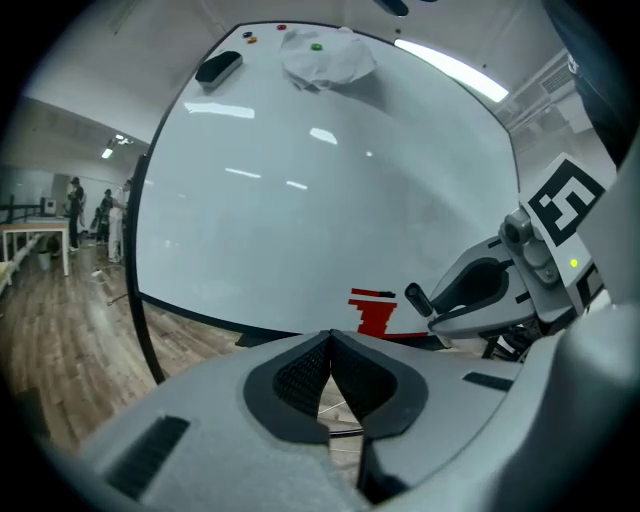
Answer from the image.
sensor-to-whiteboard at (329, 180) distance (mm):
242
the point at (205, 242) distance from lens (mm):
230
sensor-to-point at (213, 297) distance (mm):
242
